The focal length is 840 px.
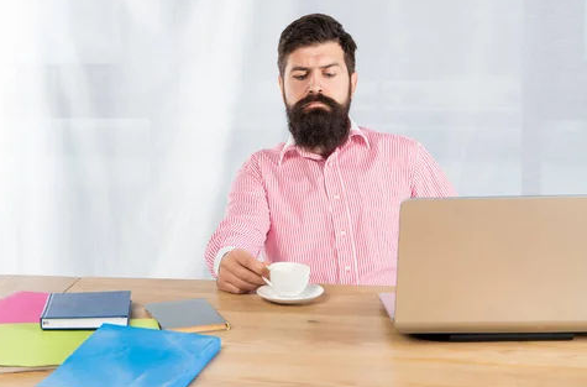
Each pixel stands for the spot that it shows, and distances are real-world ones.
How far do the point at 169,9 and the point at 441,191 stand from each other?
4.67ft

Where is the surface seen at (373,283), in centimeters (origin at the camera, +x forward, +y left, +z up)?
(237, -23, -26)

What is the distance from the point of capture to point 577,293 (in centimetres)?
147

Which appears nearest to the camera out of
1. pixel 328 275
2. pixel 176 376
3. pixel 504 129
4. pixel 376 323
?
pixel 176 376

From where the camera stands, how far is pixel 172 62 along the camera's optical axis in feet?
10.9

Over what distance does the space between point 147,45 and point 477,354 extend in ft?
7.38

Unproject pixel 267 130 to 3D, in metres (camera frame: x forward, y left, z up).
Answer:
(3.32, 0.10, 0.25)

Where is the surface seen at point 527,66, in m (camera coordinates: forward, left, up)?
(3.15, -0.88, 0.48)

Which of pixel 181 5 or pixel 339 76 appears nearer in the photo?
pixel 339 76

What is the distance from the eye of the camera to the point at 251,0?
325cm

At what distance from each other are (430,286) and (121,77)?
2.22m

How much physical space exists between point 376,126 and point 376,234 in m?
0.97

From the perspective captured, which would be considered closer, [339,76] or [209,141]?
[339,76]

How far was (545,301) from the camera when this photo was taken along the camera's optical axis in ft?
4.85

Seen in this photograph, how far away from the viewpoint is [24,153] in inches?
138

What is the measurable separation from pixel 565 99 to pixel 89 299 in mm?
2108

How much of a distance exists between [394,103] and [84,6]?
1.31 m

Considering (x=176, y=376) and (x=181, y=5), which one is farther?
(x=181, y=5)

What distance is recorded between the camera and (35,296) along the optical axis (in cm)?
184

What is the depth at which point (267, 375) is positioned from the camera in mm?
1395

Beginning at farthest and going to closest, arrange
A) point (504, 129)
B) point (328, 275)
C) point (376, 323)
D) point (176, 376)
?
1. point (504, 129)
2. point (328, 275)
3. point (376, 323)
4. point (176, 376)

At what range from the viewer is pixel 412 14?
125 inches

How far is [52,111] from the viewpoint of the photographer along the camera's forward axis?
345 centimetres
